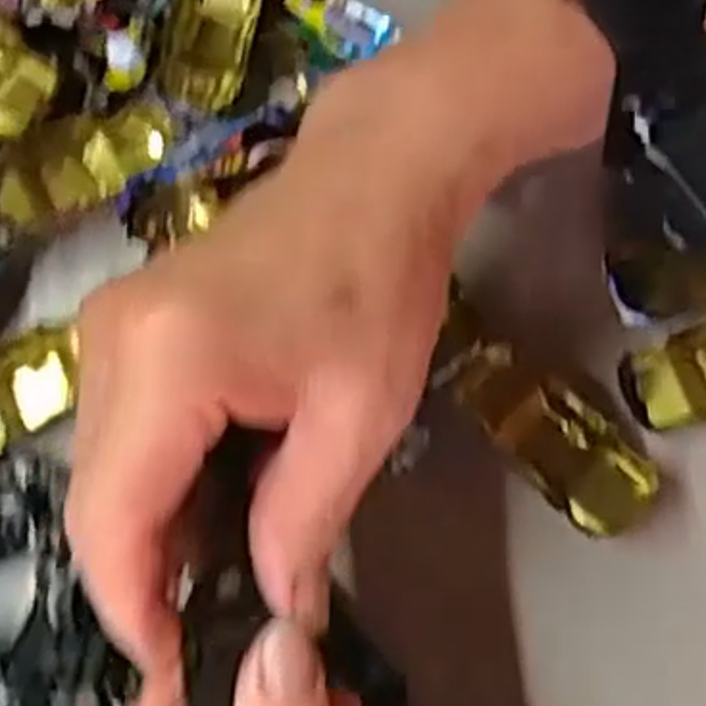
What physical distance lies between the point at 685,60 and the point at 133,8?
0.175 metres

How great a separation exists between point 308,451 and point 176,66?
17.3 centimetres

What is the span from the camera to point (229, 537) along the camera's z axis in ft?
0.926

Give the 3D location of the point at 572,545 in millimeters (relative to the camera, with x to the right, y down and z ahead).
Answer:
(62, 54, 337)

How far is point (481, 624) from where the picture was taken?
1.103ft

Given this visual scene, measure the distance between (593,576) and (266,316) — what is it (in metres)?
0.141

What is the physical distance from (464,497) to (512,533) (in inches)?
0.67

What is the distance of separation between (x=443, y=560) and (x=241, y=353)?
0.117 meters

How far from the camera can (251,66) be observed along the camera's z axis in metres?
0.386

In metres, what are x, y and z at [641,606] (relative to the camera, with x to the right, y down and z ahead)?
(0.081, 0.071, 0.333)

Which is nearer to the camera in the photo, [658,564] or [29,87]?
[658,564]

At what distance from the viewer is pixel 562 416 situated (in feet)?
1.154

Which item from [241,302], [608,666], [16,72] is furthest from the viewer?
[16,72]

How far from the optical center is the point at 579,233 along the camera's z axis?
36.8cm

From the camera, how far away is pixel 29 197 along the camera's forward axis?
1.253 ft

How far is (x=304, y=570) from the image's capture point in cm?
27.1

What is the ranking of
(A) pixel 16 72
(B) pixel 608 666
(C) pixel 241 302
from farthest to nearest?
(A) pixel 16 72 → (B) pixel 608 666 → (C) pixel 241 302

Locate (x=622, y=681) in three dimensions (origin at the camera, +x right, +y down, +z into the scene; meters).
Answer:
(0.075, 0.091, 0.330)

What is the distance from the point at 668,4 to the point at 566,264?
0.299ft

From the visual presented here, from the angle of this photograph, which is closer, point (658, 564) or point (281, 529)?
point (281, 529)

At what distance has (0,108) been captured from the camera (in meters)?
0.380

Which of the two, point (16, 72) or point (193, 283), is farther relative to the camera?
point (16, 72)

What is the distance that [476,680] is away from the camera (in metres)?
0.334
